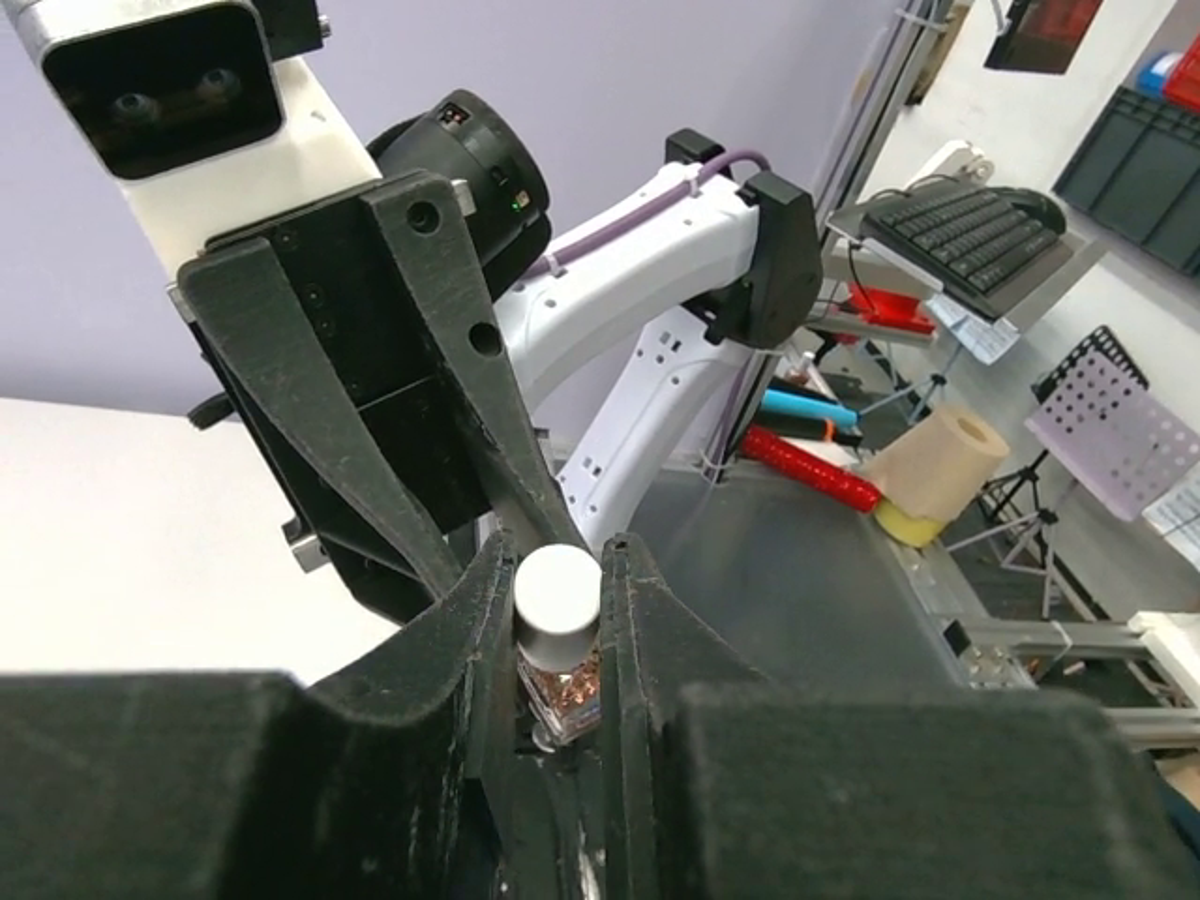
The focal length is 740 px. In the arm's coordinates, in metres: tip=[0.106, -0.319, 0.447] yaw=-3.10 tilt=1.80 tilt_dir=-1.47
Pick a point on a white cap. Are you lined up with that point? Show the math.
White cap: at (555, 585)
Where the gripper would land if it went straight down: below the image
Error right in the image ≈ -0.005 m
Error up in the image ≈ -0.022 m, after correcting for the viewing angle (in raw pixels, the point is above the landing spot)
Image right, in the arm's axes = (cos(yaw), sin(yaw)) = (cos(-3.10), sin(-3.10)) = (-0.999, -0.042)
Image up, in the arm's axes = (-sin(yaw), cos(yaw)) = (0.042, -0.999)
Move = error right × image right + error up × image up = -0.005 × (-0.999, -0.042) + (-0.022) × (0.042, -0.999) = (0.004, 0.022) m
Target = tip + move = (0.106, -0.319) + (0.004, 0.022) = (0.110, -0.297) m
Distance to move = √(0.004² + 0.022²) = 0.022 m
Lined up (within 0.02 m)? 0.022 ≥ 0.02, so no
